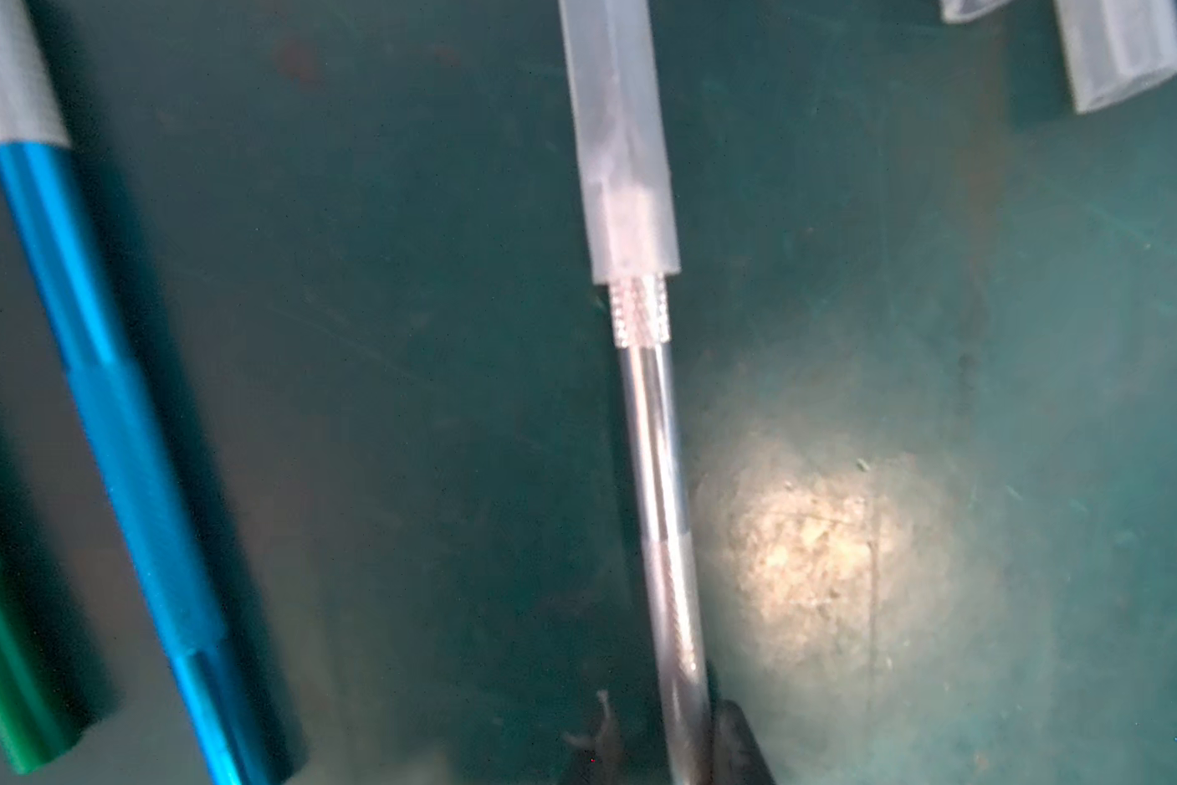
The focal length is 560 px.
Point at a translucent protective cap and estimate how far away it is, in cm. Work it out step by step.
Pixel: (621, 157)
Opposite edges: (572, 105), (657, 94)
Size in pixels = √((657 - 572)² + (105 - 94)²) = 86 px
True size ≈ 1.2 cm
Distance = focal length × true size / size in pixels = 560 × 1.2 / 86 = 7.8 cm
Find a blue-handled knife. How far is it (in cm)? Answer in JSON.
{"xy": [14, 77], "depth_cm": 7.2}
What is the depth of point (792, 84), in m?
0.08
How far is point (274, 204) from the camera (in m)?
0.08
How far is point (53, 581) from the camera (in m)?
0.09
